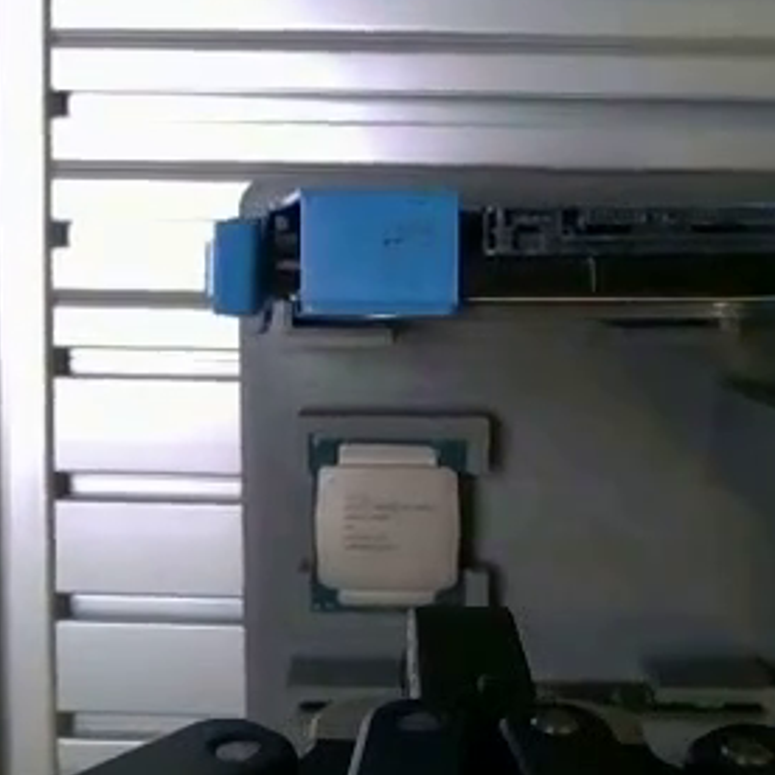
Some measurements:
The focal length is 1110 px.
Input: How much is the width of the cpu @ (388,520) in cm? Just the number.
Output: 4.3
